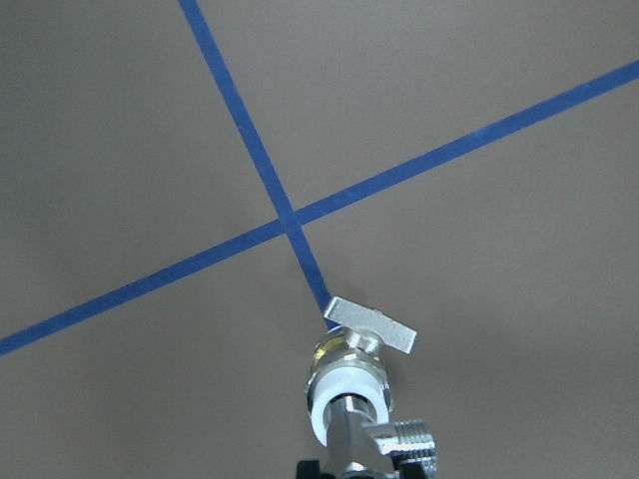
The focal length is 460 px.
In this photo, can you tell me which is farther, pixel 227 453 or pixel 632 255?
pixel 227 453

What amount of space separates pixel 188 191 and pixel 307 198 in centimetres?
7.4

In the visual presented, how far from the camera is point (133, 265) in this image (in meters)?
0.290

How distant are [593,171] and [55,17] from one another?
0.337 m

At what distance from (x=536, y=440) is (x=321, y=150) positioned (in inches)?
8.86

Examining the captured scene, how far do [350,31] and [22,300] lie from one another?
0.267m

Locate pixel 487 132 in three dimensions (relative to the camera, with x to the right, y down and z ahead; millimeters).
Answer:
(100, -63, 273)

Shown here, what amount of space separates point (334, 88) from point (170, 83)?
0.328ft

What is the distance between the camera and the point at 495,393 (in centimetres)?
28.6

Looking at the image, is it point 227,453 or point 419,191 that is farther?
point 227,453

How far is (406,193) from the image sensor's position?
0.913ft

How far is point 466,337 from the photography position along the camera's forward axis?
28.4 centimetres

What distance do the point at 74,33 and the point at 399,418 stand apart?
31.2 cm

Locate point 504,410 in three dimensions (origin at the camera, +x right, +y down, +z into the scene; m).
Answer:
(0.115, 0.108, 0.287)

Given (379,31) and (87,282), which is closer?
(379,31)

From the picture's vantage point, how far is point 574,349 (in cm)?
28.2

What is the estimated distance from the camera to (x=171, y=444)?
300 mm

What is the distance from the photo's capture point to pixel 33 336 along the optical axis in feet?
0.978

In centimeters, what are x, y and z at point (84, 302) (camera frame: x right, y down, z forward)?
(-15.0, 4.2, 29.4)

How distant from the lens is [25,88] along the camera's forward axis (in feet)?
0.931

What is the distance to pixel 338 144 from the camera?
10.93 inches
